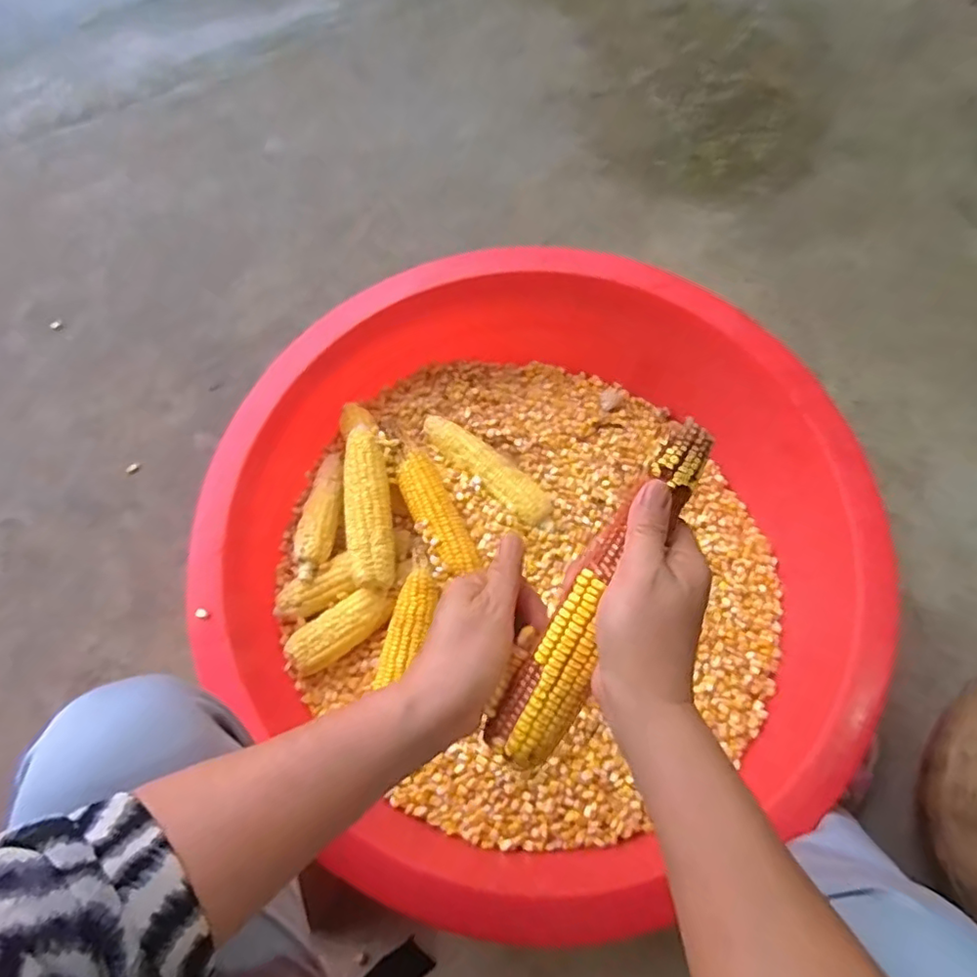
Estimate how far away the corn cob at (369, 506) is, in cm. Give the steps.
Edges: (362, 422), (371, 589)
Actual size ≈ 19.0 cm
Size in pixels = √((371 − 362)² + (589 − 422)²) = 167 px
Focal length ≈ 590 px
Depth = focal length × actual size ÷ size in pixels = 590 × 19.0 ÷ 167 = 67.1 cm
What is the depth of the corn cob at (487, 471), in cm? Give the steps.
Edges: (427, 416), (546, 517)
Actual size ≈ 19.1 cm
Size in pixels = √((546 − 427)² + (517 − 416)²) = 156 px
Depth = focal length × actual size ÷ size in pixels = 590 × 19.1 ÷ 156 = 72.2 cm
